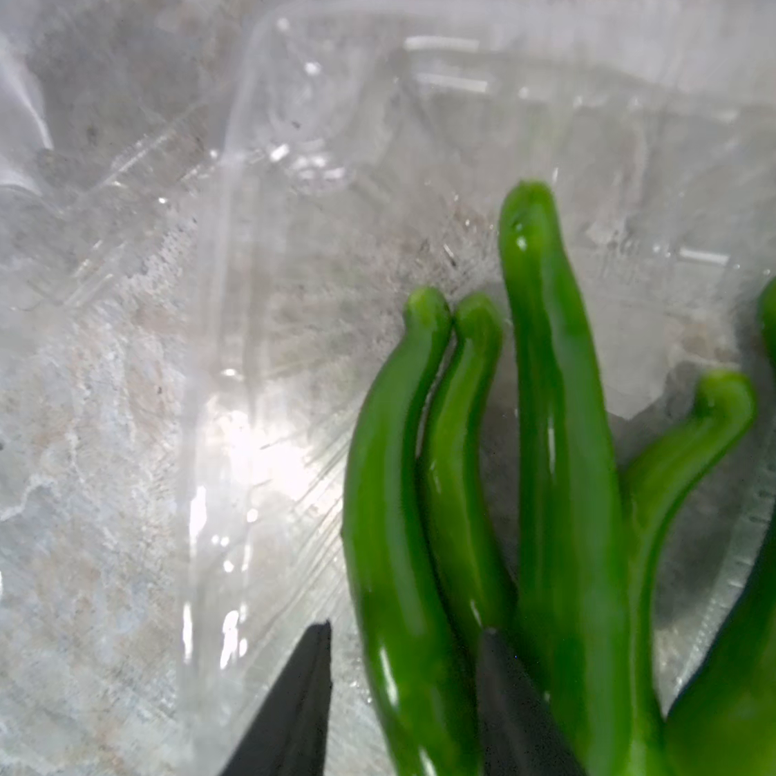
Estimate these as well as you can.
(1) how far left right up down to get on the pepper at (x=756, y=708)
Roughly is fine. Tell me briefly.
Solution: 6 centimeters to the right and 0 centimeters down, roughly.
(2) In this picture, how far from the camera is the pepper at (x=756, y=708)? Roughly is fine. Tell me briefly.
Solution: Roughly 9 centimeters from the viewpoint.
